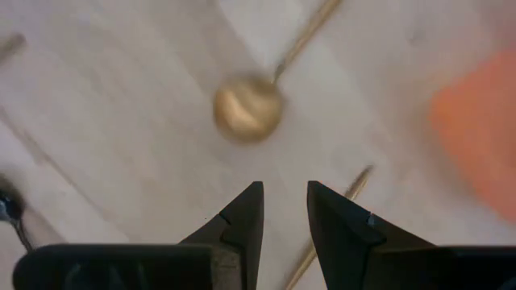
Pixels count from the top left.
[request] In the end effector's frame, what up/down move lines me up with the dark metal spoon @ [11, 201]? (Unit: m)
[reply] down 0.069
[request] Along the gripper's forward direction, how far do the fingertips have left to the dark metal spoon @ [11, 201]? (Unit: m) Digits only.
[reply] 0.097
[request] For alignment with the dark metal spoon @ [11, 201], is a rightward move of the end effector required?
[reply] no
